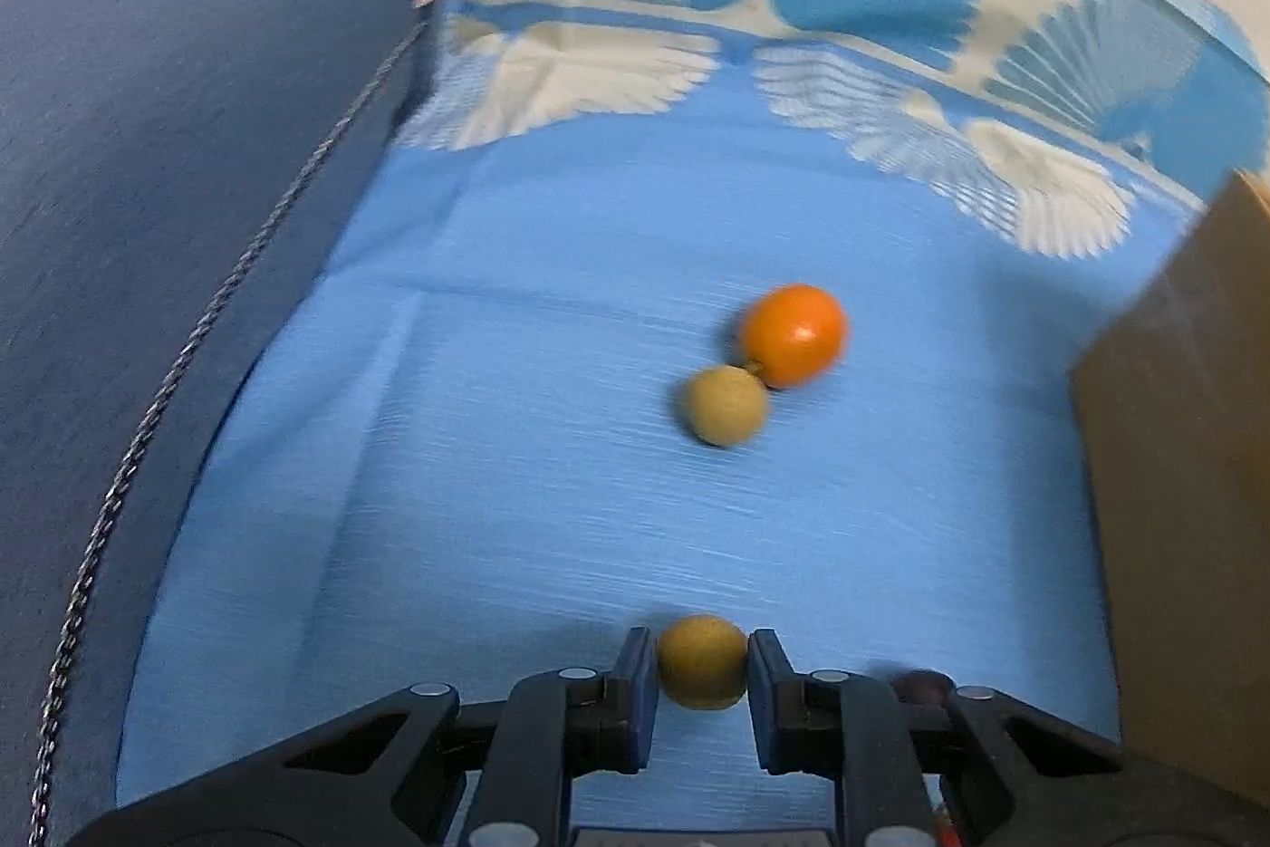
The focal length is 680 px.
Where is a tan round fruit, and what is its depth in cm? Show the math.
Pixel: (704, 676)
Opposite edges: (702, 614), (702, 710)
Size in pixels = 710 - 614 = 96 px
Real size ~ 2.2 cm
Depth = focal length * real size / size in pixels = 680 * 2.2 / 96 = 15.6 cm
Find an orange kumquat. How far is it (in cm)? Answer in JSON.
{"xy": [793, 332], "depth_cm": 23.0}
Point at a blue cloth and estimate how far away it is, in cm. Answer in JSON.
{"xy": [506, 511], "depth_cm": 20.8}
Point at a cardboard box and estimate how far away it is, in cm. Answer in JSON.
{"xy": [1249, 603], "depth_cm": 16.1}
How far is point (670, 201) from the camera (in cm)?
28.5
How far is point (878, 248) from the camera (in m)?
0.296
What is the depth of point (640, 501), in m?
0.218
